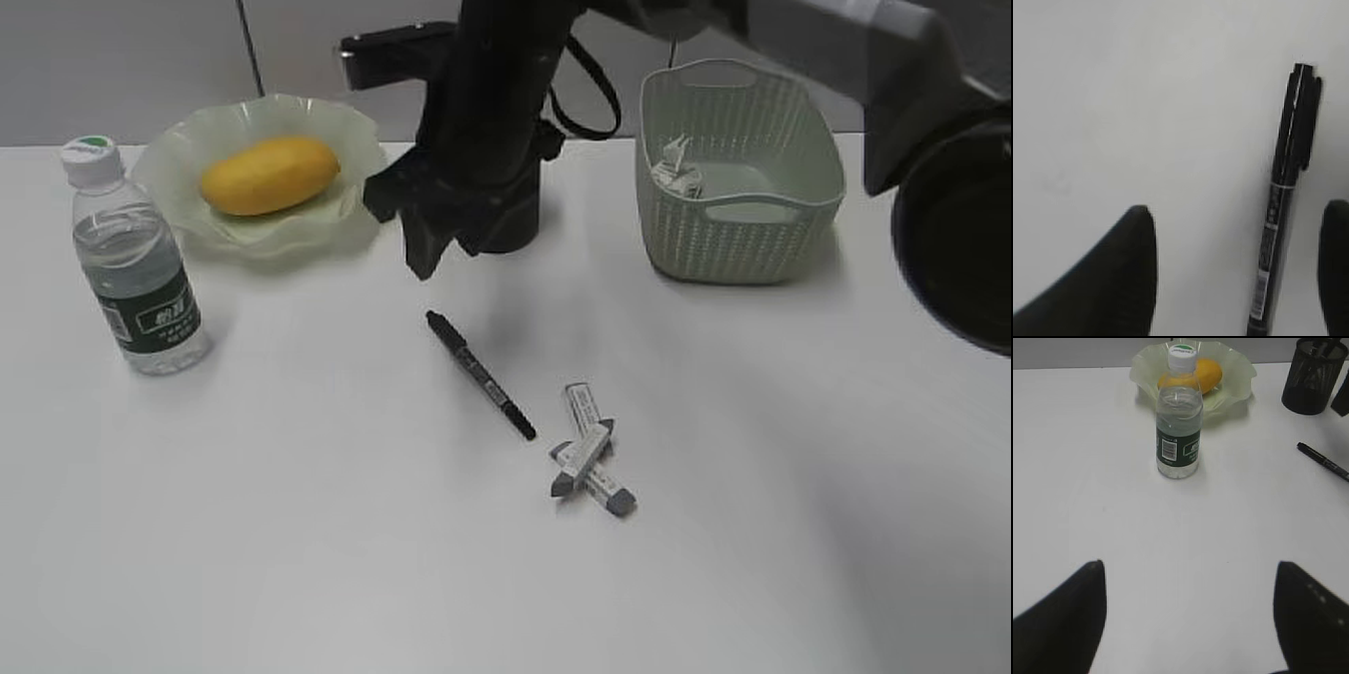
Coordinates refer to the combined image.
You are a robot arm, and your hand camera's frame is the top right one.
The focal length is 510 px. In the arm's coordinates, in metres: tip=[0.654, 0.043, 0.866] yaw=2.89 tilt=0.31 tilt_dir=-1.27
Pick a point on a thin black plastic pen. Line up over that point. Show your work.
Thin black plastic pen: pixel (1282, 219)
Spot straight below the gripper: (1271, 165)
Offset right in the picture ≈ 0.005 m
Offset up in the picture ≈ -0.022 m
Picture right, in the arm's axes = (cos(yaw), sin(yaw)) = (cos(2.89), sin(2.89)) = (-0.969, 0.249)
Picture up, in the arm's axes = (-sin(yaw), cos(yaw)) = (-0.249, -0.969)
Move = offset right × picture right + offset up × picture up = 0.005 × (-0.969, 0.249) + (-0.022) × (-0.249, -0.969) = (0.001, 0.023) m
Goal = tip + move = (0.654, 0.043) + (0.001, 0.023) = (0.655, 0.066) m
Distance to move = √(0.001² + 0.023²) = 0.023 m
Already lined up (within 0.02 m)? 0.023 ≥ 0.02, so no
